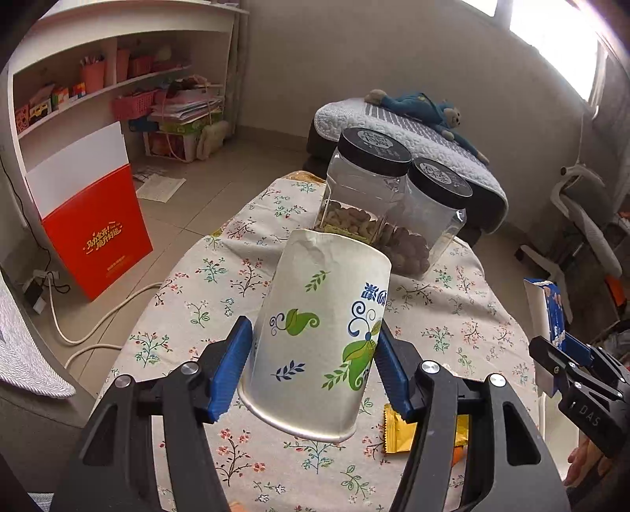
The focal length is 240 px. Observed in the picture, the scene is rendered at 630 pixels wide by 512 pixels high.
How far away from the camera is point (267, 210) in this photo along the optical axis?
1.286 ft

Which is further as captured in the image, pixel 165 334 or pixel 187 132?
pixel 187 132

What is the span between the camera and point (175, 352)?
8.39 inches

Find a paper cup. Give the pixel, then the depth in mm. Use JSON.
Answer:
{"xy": [321, 335], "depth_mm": 84}

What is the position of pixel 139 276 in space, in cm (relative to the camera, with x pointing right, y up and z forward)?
(-46.3, -4.2, 54.1)

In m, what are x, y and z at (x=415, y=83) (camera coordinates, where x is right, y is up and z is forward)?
(0.472, 0.791, 0.795)

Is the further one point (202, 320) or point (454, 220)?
point (454, 220)

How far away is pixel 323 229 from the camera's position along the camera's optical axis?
13.20 inches

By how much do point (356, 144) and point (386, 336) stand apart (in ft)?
0.71

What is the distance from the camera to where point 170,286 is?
263mm

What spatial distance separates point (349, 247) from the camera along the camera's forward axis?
3.67 inches

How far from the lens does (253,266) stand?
31.4 centimetres

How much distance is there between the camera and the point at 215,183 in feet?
2.88

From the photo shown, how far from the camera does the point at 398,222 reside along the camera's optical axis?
298 mm

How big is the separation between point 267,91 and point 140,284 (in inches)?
41.07

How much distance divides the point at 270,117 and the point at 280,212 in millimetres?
973

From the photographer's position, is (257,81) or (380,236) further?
(257,81)

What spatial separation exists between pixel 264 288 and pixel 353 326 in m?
0.22
